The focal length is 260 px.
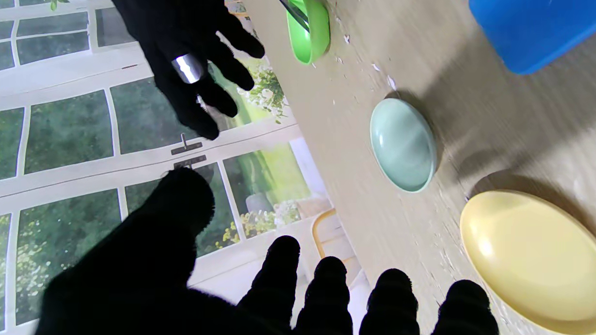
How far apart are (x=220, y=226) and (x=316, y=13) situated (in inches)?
19.75

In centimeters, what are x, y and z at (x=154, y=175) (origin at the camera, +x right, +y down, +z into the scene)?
(-36.1, 1.9, 66.6)

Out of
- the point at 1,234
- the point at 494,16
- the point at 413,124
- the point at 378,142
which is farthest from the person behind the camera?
the point at 1,234

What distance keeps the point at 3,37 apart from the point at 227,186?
778mm

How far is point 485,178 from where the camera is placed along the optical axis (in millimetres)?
187

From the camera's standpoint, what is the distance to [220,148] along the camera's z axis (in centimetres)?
70.8

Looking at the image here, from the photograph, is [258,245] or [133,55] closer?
[258,245]

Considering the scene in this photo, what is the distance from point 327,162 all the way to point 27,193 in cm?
70.7

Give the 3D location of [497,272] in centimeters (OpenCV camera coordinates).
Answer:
(15.1, 8.0, 19.5)

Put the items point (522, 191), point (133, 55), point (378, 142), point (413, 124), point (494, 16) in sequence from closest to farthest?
point (494, 16), point (522, 191), point (413, 124), point (378, 142), point (133, 55)

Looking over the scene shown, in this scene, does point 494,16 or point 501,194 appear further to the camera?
point 501,194

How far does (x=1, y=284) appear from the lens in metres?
0.527

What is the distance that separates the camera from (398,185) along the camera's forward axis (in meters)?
0.271

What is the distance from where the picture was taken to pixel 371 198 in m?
0.338

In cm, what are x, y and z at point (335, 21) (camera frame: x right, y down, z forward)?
(4.2, -16.5, 29.9)

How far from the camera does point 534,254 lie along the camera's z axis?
0.552 ft

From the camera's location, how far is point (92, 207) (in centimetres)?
62.3

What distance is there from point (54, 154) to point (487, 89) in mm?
872

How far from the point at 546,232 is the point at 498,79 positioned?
0.099m

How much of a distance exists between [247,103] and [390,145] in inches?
22.50

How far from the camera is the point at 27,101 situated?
2.256 feet

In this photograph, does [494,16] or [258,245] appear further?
[258,245]

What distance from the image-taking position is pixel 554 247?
0.514 feet
